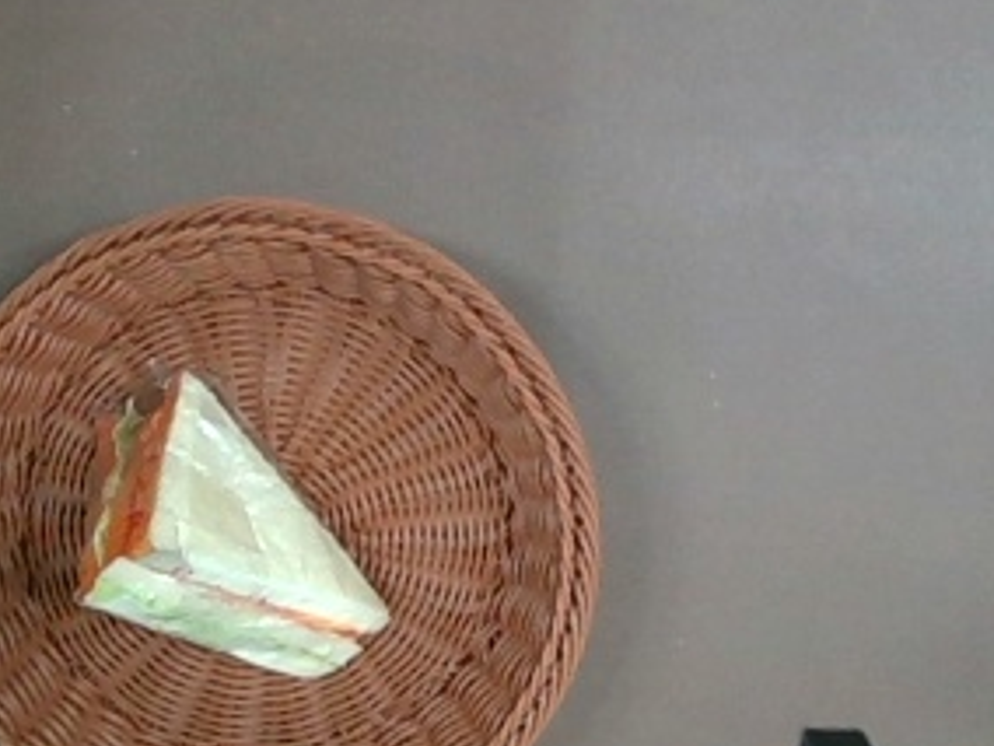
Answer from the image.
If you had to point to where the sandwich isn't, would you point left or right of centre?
right

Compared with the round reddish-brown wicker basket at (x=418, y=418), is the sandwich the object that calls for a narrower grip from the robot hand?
yes

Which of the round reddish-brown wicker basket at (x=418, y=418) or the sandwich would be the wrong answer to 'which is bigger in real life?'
the sandwich

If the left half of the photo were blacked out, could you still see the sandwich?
no

